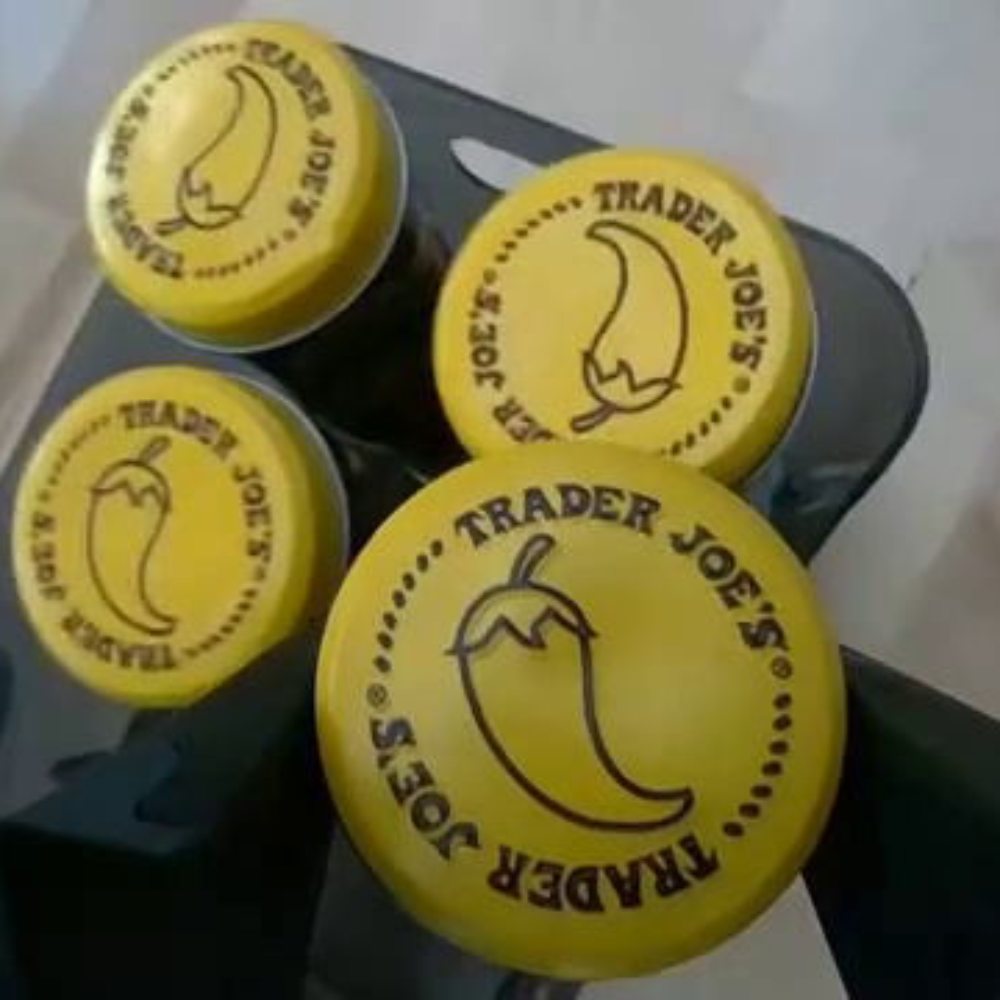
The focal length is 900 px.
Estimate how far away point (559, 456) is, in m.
0.083
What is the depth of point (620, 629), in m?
0.078
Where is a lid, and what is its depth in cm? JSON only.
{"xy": [584, 720], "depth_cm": 7.6}
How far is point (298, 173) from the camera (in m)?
0.128
